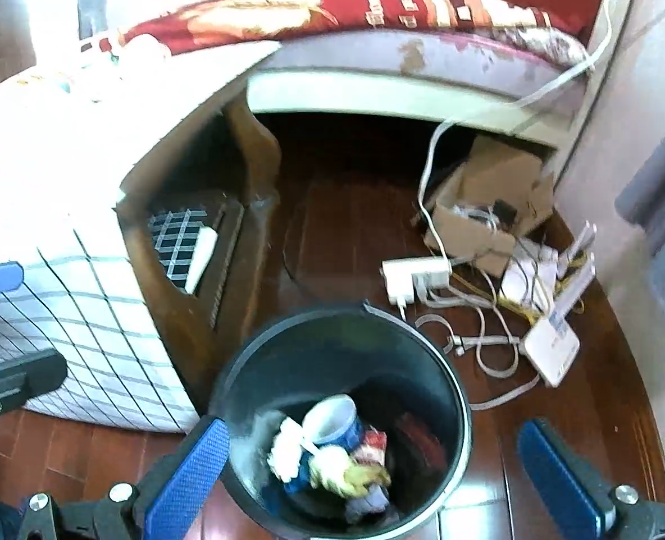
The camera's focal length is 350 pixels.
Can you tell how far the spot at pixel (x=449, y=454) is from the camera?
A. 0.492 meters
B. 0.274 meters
B
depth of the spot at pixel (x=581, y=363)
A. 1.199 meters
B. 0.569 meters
B
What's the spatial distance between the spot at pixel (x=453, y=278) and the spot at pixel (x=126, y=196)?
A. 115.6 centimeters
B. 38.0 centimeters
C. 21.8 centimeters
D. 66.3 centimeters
D
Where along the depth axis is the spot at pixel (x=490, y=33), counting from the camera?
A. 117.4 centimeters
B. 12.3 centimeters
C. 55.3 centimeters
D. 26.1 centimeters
C
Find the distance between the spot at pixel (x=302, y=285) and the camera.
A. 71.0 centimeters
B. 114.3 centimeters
A
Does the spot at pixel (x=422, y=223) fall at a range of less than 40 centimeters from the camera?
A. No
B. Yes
A
